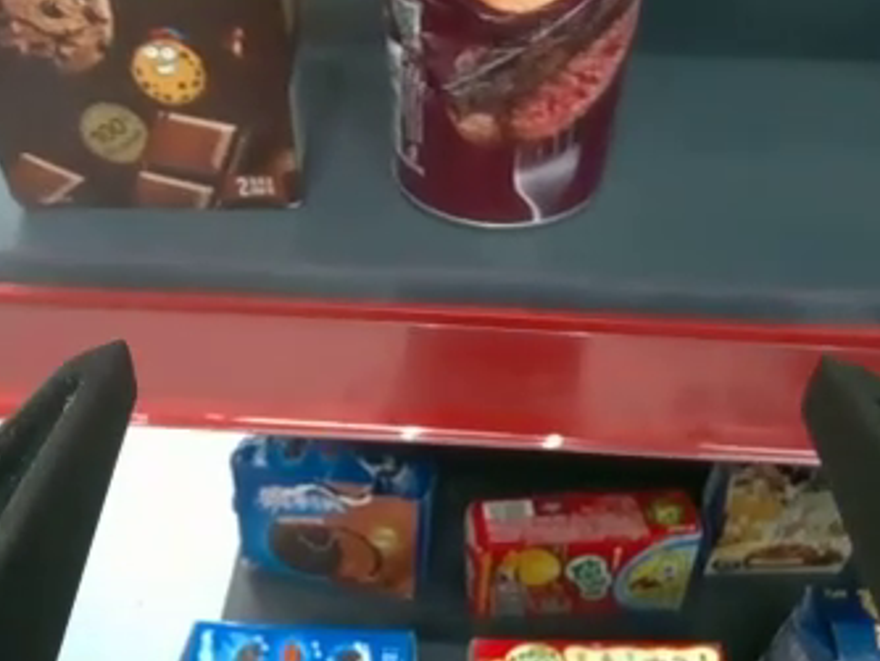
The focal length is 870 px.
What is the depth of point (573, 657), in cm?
51.3
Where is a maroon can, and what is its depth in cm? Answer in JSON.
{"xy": [515, 14], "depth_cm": 20.7}
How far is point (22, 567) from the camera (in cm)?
9.1
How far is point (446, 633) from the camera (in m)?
0.609
